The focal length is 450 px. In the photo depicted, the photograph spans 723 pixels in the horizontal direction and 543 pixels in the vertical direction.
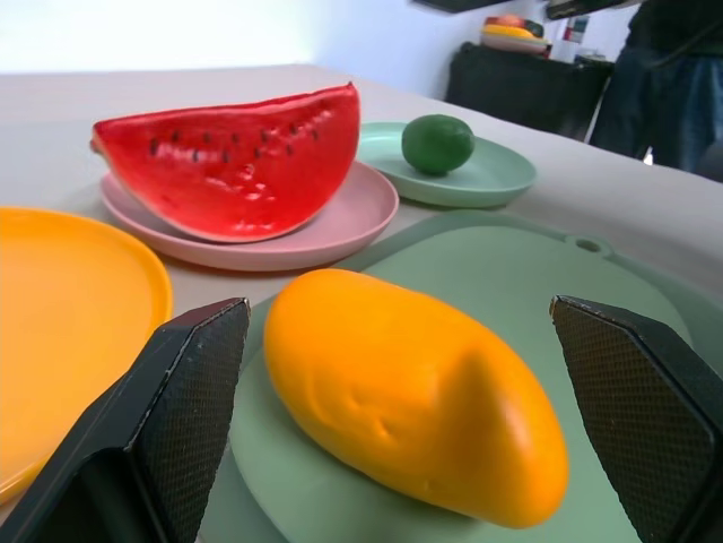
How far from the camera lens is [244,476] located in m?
0.14

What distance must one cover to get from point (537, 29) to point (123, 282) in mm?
1245

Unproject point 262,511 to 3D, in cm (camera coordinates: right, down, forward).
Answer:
(-3.0, 7.1, 13.2)

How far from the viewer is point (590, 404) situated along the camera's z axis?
0.09 m

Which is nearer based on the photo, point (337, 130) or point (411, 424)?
point (411, 424)

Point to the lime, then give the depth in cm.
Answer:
(436, 145), 38.7 cm

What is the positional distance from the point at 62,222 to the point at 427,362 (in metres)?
0.22

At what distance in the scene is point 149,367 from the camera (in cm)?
6.6

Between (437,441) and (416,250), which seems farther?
(416,250)

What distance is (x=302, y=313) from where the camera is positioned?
0.474 feet

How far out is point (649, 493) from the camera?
68 millimetres

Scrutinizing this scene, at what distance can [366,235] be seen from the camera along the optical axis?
267 mm

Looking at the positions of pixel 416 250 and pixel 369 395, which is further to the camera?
pixel 416 250

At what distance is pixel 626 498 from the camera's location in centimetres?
7.5

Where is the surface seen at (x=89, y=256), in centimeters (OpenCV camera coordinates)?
(-14.0, -0.9, 22.7)

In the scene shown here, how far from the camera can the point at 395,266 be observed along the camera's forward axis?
26.9cm

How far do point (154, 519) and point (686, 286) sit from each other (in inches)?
13.43

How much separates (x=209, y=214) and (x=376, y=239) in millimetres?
107
